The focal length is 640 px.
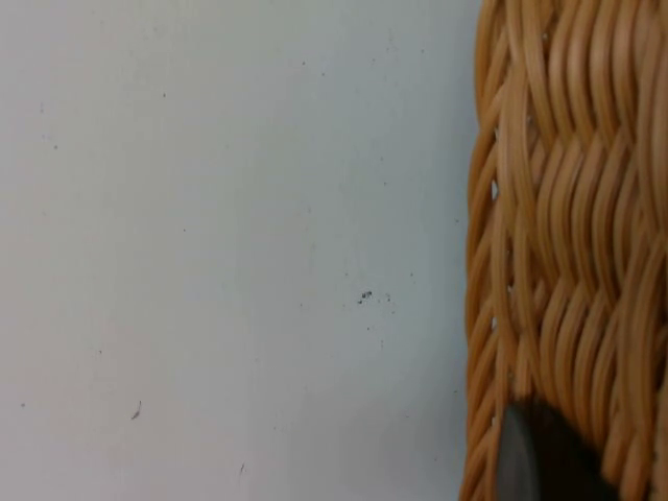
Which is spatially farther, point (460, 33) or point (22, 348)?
point (460, 33)

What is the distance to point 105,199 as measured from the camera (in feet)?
0.64

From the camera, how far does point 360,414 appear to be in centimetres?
26.7

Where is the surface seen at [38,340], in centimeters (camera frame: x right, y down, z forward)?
(-8.6, 2.3, 18.6)

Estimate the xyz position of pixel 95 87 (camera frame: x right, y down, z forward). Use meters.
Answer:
(-0.071, -0.051, 0.190)

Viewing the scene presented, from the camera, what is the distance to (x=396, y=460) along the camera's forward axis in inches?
11.18

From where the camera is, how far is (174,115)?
206 millimetres

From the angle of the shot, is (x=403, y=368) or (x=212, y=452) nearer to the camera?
(x=212, y=452)

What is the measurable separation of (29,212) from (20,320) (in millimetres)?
31

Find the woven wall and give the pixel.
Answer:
(564, 209)

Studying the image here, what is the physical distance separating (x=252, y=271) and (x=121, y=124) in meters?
0.07

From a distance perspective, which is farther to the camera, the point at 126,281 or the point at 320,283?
the point at 320,283

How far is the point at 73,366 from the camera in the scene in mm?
193

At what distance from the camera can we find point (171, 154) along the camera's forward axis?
0.21m

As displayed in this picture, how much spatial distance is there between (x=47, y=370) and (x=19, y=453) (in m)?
0.03

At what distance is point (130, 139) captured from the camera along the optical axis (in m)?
0.20

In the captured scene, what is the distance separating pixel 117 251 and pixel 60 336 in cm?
3.0

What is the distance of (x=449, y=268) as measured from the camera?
11.50 inches
